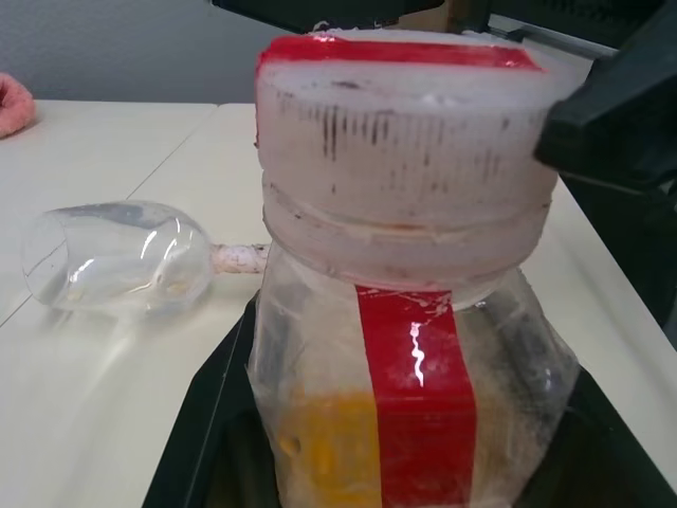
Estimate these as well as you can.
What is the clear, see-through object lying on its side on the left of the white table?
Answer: A wine glass
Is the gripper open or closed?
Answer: Open
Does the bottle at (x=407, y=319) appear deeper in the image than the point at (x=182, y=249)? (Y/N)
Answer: N.
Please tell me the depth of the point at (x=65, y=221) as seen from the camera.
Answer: The camera is 0.252 metres from the point at (x=65, y=221).
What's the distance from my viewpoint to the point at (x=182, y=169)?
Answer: Estimated at 0.441 metres.
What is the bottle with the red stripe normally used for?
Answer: Holding liquids
